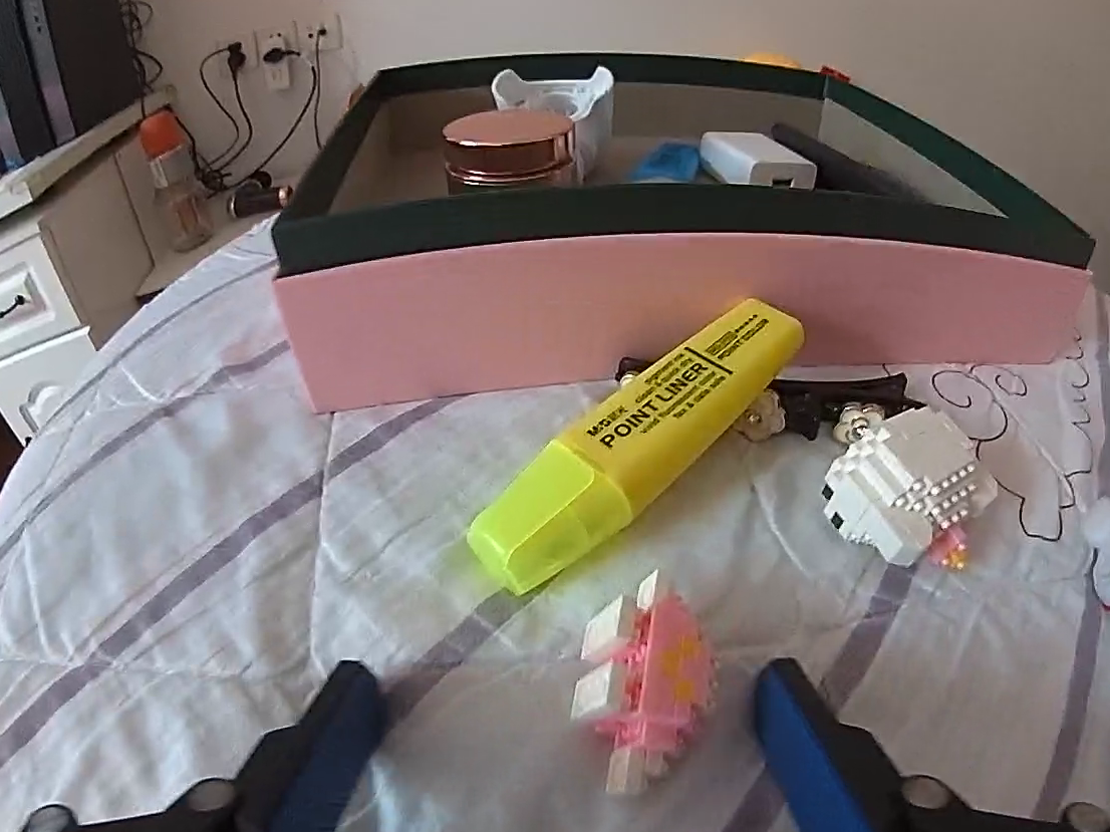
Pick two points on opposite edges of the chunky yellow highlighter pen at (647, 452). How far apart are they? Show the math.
True size ~ 2.5 cm
Opposite edges: (601, 402), (674, 481)
Size in pixels = sqrt((674 - 601)**2 + (481 - 402)**2) = 108 px
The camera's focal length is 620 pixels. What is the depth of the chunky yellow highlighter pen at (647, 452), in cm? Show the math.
Depth = focal length * true size / size in pixels = 620 * 2.5 / 108 = 14.4 cm
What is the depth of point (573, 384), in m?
0.18
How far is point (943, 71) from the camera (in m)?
1.01
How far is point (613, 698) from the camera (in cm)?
9.9
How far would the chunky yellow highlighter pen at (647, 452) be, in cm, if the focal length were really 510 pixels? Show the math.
Depth = focal length * true size / size in pixels = 510 * 2.5 / 108 = 11.8 cm
